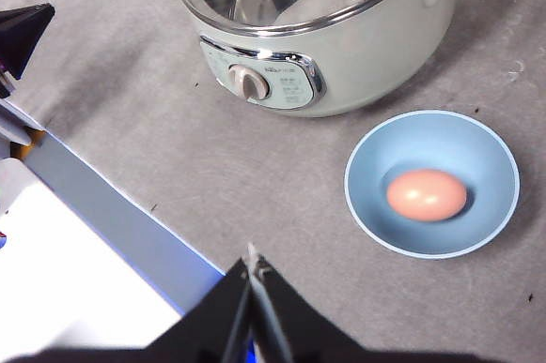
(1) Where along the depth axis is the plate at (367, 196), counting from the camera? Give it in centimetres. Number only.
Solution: 35.9
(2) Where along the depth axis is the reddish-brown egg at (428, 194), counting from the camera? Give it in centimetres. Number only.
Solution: 33.2
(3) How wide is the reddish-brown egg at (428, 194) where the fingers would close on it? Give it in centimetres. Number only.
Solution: 4.2
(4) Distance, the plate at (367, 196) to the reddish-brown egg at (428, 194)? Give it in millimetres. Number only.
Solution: 48
